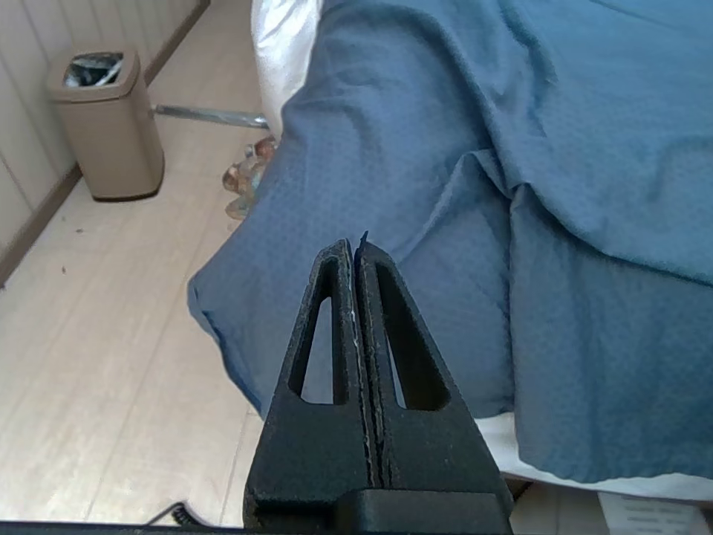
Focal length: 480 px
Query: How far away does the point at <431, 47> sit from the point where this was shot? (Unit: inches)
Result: 15.8 inches.
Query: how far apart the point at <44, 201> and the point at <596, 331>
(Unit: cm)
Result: 127.4 centimetres.
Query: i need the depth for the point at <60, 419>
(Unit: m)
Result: 0.879 metres.
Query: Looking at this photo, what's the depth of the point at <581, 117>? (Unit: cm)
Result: 33.7 centimetres.
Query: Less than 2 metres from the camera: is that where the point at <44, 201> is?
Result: Yes.
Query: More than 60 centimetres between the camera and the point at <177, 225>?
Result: Yes.
